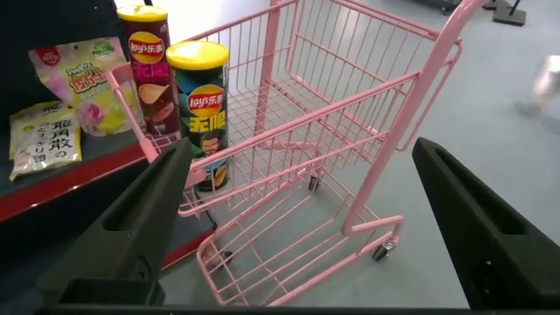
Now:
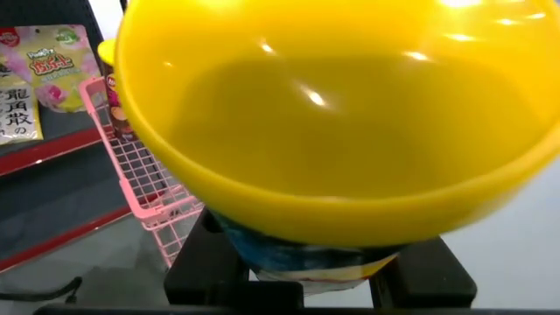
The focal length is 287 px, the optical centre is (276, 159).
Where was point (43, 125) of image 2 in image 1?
[83, 149]
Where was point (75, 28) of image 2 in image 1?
[110, 39]
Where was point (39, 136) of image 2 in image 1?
[78, 158]
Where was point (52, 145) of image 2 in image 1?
[90, 167]
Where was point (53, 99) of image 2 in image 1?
[92, 119]
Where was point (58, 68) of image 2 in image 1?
[95, 84]
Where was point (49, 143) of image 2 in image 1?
[88, 164]
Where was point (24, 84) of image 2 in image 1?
[70, 115]
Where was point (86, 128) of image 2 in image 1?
[126, 146]
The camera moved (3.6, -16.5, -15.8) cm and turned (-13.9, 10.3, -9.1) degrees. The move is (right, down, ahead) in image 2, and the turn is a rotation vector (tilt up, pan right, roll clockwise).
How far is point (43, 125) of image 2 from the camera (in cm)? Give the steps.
In image 1: (83, 149)
Lens distortion: small
Corrected for the turn = (83, 149) rotated by (13.9, -10.3, 9.1) degrees = (-7, 27)
Parallax in y = 27 - 125 = -98 px
Pixels from centre = 27 - 159 = -132 px
Depth = (focal length * move down - pixels from centre * move ahead) / parallax = (287 * (-16.5) - (-132) * (-15.8)) / (-98) = (-4735.5 - 2085.6) / (-98) = -6821.1 / (-98) = 69.6 cm
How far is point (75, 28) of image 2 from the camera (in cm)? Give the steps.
In image 1: (110, 39)
Lens distortion: small
Corrected for the turn = (110, 39) rotated by (13.9, -10.3, 9.1) degrees = (29, -121)
Parallax in y = -121 - 28 = -149 px
Pixels from centre = -121 - 159 = -280 px
Depth = (focal length * move down - pixels from centre * move ahead) / parallax = (287 * (-16.5) - (-280) * (-15.8)) / (-149) = (-4735.5 - 4424) / (-149) = -9159.5 / (-149) = 61.5 cm
